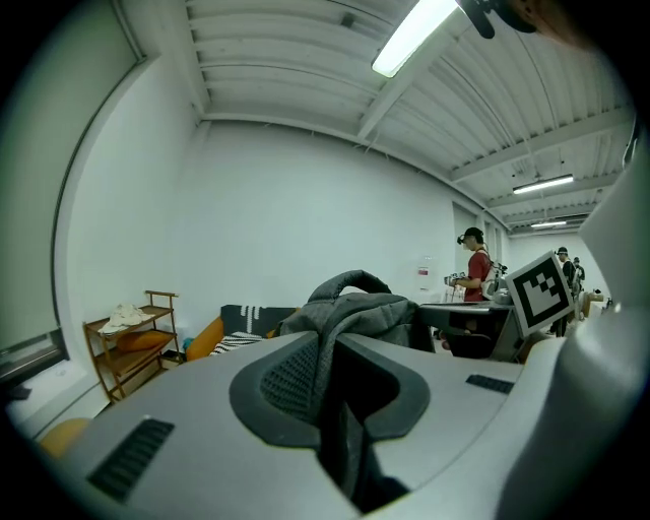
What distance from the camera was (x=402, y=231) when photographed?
2.40m

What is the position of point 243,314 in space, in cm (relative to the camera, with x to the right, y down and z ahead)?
(-95.8, 64.3, 158.3)

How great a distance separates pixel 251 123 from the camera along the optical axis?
1726 millimetres

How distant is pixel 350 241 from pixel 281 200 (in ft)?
3.51

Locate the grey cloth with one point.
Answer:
(350, 306)

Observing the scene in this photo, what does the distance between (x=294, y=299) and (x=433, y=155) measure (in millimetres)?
3543

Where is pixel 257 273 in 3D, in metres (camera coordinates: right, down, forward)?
(-0.830, 0.184, 1.744)

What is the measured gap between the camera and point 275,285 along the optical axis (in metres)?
1.80

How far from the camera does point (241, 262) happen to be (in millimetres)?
1691

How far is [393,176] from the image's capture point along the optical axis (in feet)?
7.92

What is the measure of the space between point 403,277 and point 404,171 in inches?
78.41

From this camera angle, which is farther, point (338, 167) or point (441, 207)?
point (441, 207)

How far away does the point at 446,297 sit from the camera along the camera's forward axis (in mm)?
2703

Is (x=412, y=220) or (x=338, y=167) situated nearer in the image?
(x=338, y=167)

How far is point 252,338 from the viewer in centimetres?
147.1

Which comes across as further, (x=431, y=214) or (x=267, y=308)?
(x=431, y=214)

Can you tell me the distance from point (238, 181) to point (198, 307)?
5.403 feet

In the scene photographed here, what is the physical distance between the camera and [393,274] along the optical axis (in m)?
2.31
